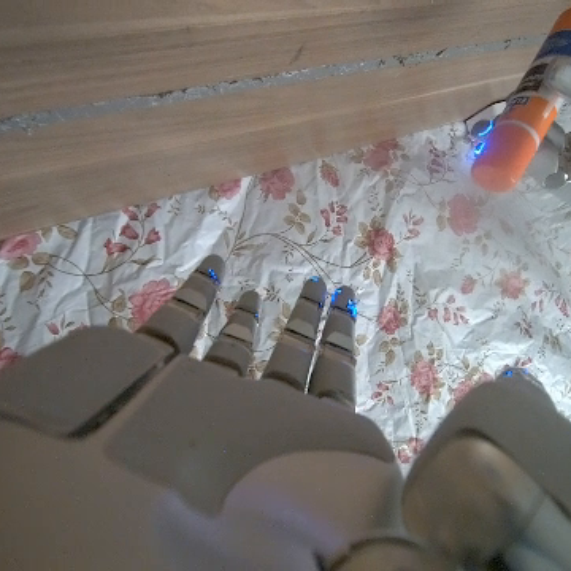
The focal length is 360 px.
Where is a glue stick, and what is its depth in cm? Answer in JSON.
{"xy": [522, 124], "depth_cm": 20.2}
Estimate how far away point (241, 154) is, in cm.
46.3
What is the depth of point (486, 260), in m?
0.70
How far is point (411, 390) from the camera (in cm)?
63.5
